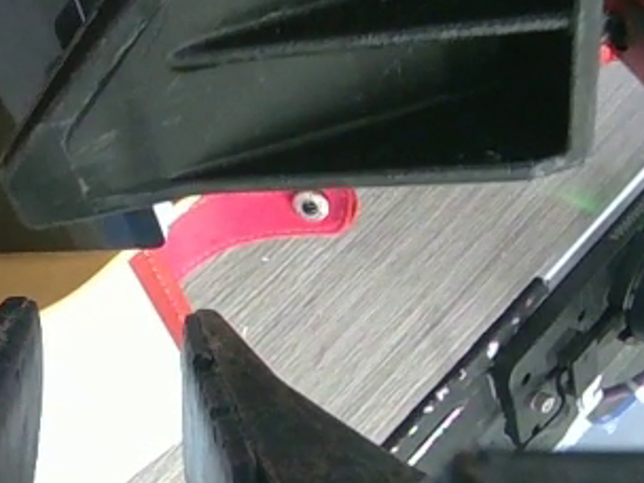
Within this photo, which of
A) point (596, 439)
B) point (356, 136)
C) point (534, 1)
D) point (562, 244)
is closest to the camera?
point (534, 1)

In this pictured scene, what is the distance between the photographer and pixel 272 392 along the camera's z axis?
4.01 inches

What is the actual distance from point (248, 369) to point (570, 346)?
0.35 meters

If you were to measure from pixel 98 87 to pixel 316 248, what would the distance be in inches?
7.07

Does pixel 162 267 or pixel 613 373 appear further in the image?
pixel 613 373

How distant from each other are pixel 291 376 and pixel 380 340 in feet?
0.15

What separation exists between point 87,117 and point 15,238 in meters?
0.06

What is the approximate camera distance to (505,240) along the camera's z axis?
380 millimetres

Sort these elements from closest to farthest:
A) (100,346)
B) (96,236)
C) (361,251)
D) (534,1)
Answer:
(534,1) < (96,236) < (100,346) < (361,251)

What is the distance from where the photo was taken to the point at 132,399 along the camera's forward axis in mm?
243

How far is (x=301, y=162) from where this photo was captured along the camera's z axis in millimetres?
134

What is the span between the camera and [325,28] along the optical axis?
11.8cm

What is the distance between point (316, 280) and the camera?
11.81 inches

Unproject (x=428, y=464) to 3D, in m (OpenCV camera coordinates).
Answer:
(0.042, 0.094, 0.408)

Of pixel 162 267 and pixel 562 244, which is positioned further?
pixel 562 244

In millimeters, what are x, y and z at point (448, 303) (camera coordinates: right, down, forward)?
(45, 23, 368)

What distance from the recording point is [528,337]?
1.354ft

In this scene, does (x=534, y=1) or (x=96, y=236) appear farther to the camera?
(x=96, y=236)

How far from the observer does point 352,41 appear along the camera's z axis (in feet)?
0.39

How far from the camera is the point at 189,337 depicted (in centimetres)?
12.1

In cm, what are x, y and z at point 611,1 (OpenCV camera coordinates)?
(3.6, -3.1, 12.5)

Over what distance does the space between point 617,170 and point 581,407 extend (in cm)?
12.7

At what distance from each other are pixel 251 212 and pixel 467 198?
0.12 meters
